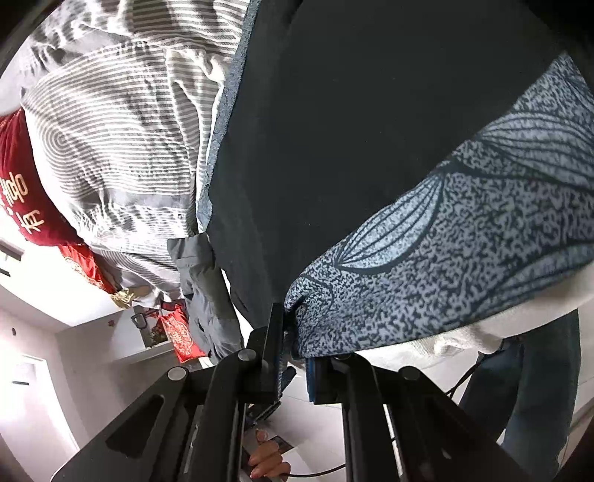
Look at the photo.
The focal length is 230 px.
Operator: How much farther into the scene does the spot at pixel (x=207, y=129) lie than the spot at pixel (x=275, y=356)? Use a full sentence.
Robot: Along the depth axis, the spot at pixel (x=207, y=129) lies beyond the spot at pixel (x=275, y=356) by 290 mm.
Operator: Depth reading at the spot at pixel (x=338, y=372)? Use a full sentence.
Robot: The camera is separated from the spot at pixel (x=338, y=372) by 76 mm.
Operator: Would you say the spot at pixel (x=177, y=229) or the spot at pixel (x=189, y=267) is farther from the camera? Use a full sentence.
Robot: For the spot at pixel (x=177, y=229) versus the spot at pixel (x=189, y=267), the deeper object is the spot at pixel (x=177, y=229).
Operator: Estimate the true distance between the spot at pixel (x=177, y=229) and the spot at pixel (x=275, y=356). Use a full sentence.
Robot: The estimated distance from the spot at pixel (x=275, y=356) to the spot at pixel (x=177, y=229) is 663 mm.
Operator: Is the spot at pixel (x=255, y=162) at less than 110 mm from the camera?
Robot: No
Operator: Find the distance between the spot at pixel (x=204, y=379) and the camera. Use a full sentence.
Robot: Along the camera's viewing axis, the spot at pixel (x=204, y=379) is 68 mm out.
